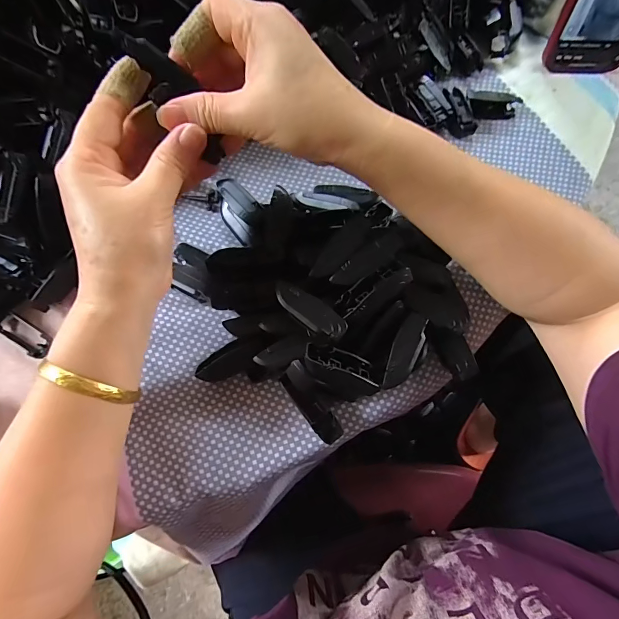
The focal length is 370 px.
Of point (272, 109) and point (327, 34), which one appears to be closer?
point (272, 109)

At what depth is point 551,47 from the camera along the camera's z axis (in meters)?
0.343

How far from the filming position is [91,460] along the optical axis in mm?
212

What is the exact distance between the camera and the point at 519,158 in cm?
33.0

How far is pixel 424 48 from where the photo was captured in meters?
0.326

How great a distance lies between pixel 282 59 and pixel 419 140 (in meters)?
0.081

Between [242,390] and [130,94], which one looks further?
[242,390]

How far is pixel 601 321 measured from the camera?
0.235m

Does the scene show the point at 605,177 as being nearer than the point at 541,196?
No

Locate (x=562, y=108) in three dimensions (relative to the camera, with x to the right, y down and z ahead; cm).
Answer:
(23.2, -18.5, 34.2)

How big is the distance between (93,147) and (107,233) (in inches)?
1.93

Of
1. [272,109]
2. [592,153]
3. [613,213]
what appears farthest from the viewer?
[613,213]

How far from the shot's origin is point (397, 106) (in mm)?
317

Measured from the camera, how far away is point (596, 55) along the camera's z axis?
0.345 metres

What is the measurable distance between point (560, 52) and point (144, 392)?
0.468m

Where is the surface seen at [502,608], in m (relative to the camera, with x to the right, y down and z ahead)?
(0.116, 0.179, 0.222)

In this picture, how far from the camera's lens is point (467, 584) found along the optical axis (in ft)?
0.831

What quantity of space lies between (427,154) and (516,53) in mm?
268

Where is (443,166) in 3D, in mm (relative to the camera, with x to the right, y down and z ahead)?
(74, -79, 204)

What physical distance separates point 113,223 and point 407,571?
1.095 ft

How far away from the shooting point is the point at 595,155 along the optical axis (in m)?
0.329

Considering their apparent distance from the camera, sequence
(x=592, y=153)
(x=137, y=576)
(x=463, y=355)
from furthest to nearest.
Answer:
1. (x=137, y=576)
2. (x=592, y=153)
3. (x=463, y=355)

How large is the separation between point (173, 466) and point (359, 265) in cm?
18.4
